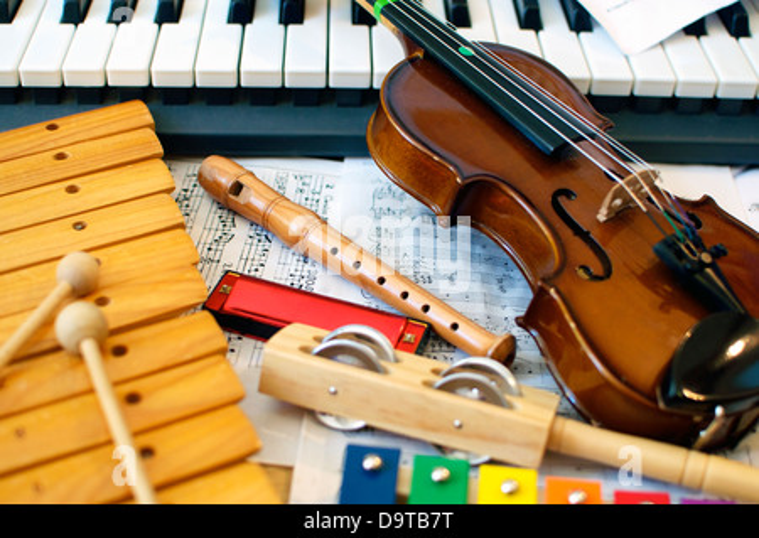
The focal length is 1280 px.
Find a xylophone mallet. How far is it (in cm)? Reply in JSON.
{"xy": [86, 344], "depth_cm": 53.9}
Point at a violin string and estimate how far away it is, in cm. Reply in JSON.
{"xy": [602, 137], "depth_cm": 64.6}
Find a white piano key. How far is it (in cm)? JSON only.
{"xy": [606, 64], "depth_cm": 70.2}
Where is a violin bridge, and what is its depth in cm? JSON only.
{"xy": [628, 193], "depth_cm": 60.6}
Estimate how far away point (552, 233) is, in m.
0.597
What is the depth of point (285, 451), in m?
0.576
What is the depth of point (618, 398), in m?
0.553
